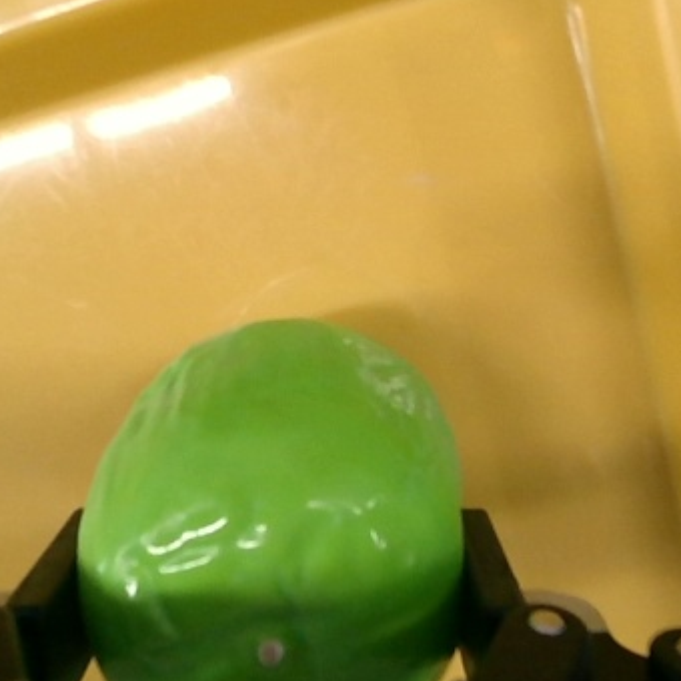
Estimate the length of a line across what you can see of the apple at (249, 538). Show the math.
Physical size: about 6.5 cm
Opposite edges: (79, 538), (463, 538)
Size in the image = 463 - 79 = 384 px
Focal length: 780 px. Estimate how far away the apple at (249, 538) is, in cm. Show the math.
Distance from the camera = focal length * physical size / size in the image = 780 * 6.5 / 384 = 13.2 cm
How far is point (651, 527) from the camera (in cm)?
18.7
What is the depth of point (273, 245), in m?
0.190
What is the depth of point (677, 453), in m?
0.181
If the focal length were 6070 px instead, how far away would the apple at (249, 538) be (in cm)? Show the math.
Distance from the camera = focal length * physical size / size in the image = 6070 * 6.5 / 384 = 102.7 cm
